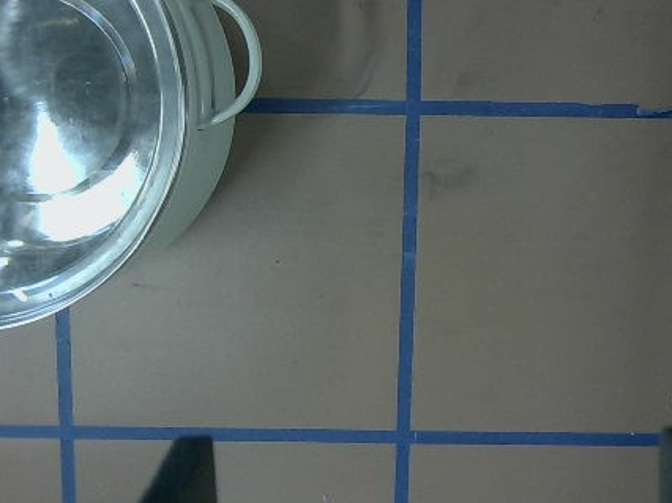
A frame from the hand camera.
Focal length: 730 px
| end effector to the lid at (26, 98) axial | 27.1 centimetres |
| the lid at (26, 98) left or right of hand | left |
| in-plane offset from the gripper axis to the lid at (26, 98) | 21.6 centimetres left / 7.9 centimetres up |
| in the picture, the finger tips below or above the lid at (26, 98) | below |
